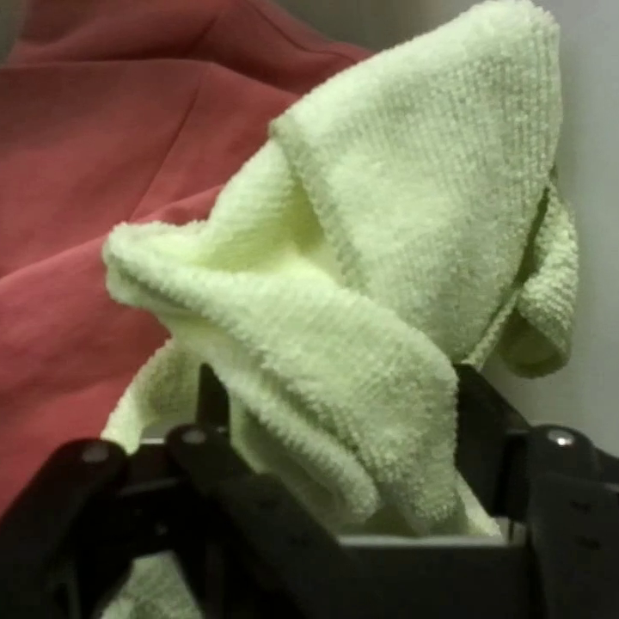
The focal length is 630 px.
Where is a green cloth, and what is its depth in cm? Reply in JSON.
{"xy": [377, 260], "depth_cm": 14.0}
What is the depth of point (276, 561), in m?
0.08
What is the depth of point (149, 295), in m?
0.14
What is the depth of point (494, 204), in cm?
14.6
